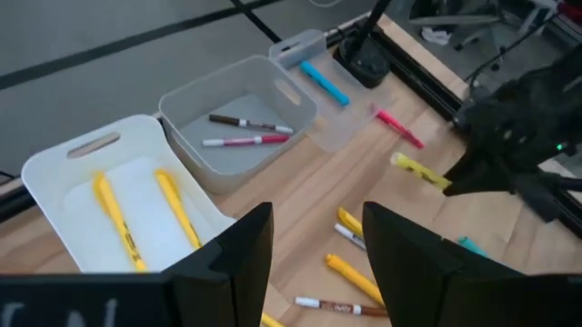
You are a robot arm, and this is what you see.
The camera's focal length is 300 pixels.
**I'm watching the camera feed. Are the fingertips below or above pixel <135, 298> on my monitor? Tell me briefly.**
The fingertips appear above pixel <135, 298> in the camera image.

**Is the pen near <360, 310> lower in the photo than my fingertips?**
Yes.

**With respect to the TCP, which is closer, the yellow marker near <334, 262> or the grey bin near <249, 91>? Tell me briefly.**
closer: the yellow marker

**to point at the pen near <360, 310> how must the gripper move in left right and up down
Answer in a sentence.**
The offset is 3.1 in right and 10.1 in down.

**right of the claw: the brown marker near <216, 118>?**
no

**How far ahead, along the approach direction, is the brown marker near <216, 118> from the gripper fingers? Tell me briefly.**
Roughly 14.1 in ahead of the tips.

